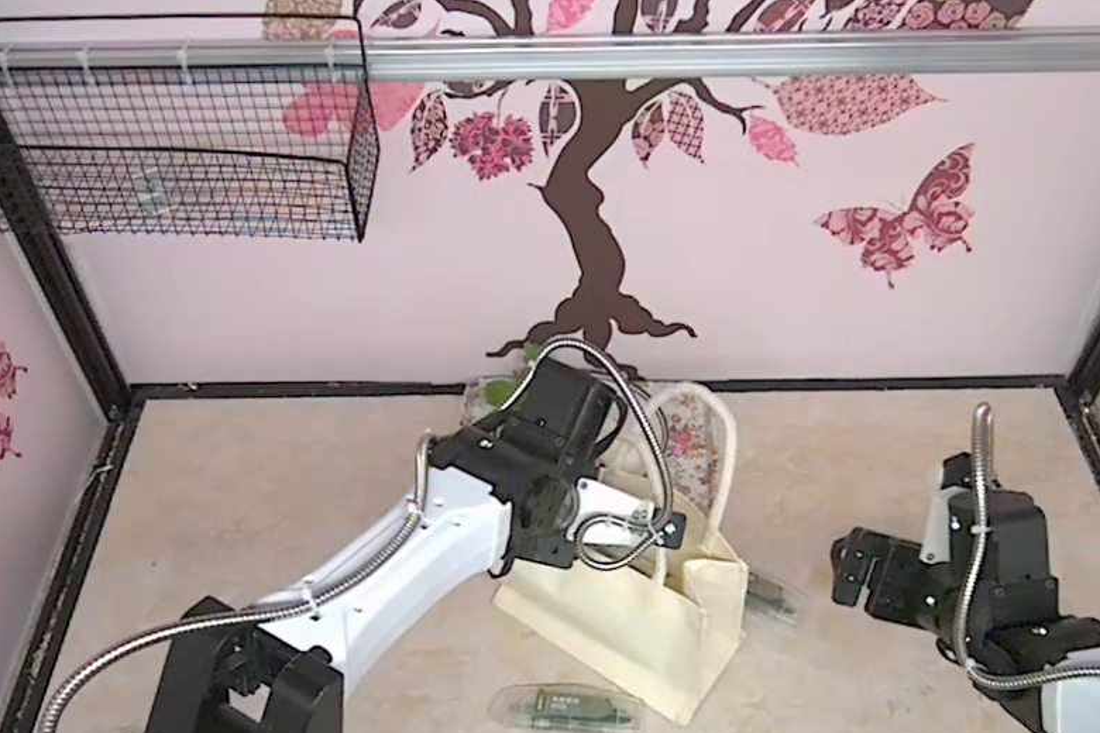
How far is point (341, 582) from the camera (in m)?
0.558
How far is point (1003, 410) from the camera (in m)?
1.218
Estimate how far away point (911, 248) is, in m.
1.161
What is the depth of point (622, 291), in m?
1.190
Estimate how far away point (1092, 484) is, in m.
1.141
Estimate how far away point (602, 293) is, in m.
1.184
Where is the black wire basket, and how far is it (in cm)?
(168, 107), 95.1 cm
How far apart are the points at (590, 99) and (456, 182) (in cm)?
16.6
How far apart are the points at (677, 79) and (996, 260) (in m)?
0.446
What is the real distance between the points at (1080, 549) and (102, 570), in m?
1.037
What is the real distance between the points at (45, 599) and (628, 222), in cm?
75.2
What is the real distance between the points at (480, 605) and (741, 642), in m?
0.261
